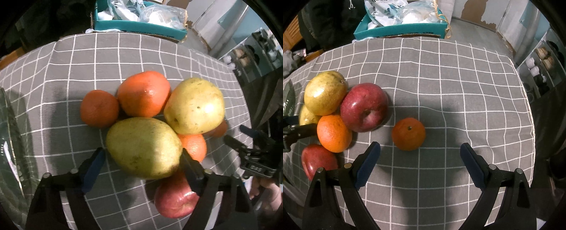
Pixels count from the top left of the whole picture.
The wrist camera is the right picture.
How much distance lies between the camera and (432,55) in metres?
0.201

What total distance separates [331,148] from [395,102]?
127 mm

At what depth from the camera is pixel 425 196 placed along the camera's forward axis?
0.421ft

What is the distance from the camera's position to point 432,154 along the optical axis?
0.156m

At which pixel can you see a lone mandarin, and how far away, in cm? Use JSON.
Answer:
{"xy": [408, 134], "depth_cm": 12.8}

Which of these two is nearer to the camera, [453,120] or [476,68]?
[453,120]

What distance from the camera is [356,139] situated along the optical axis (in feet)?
0.525

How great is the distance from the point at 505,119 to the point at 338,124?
272mm

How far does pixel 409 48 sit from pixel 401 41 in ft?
0.085

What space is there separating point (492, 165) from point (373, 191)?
0.163 meters

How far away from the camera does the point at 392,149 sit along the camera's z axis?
0.159m

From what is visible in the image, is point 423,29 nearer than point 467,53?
No

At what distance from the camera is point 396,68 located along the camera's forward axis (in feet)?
0.639

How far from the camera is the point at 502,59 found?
19.5 cm

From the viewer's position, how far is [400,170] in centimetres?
14.6

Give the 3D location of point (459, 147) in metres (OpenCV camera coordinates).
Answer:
(0.061, 0.050, 0.155)

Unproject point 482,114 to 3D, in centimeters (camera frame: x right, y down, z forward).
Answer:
(10.9, -0.1, 16.8)

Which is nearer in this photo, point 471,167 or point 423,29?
point 471,167
